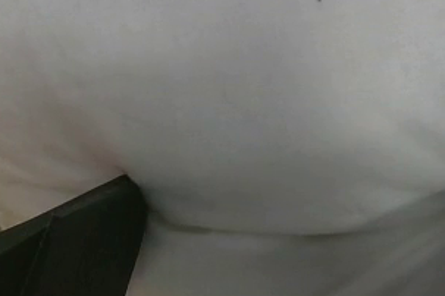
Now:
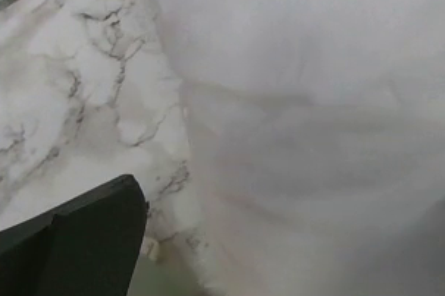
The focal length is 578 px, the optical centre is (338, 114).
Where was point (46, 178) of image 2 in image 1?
out of view
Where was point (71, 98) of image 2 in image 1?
out of view
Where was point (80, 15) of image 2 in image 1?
out of view
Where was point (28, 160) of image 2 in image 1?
out of view
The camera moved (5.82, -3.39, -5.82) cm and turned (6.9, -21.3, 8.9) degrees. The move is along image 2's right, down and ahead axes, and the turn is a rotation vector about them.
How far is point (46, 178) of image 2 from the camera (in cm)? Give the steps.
In image 1: out of view, so can't triangulate
Depth by eye ≈ 41.0 cm
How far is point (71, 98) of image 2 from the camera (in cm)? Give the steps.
In image 1: out of view, so can't triangulate
Depth by eye ≈ 40.7 cm
